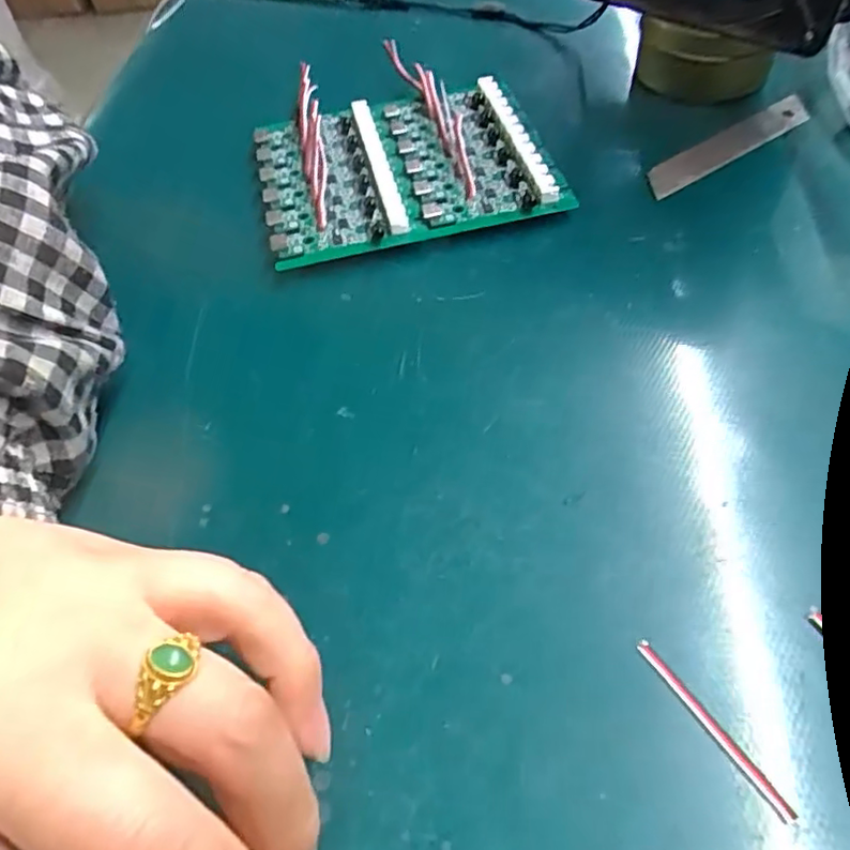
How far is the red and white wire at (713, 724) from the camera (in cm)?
15.7
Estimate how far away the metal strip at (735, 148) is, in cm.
28.7
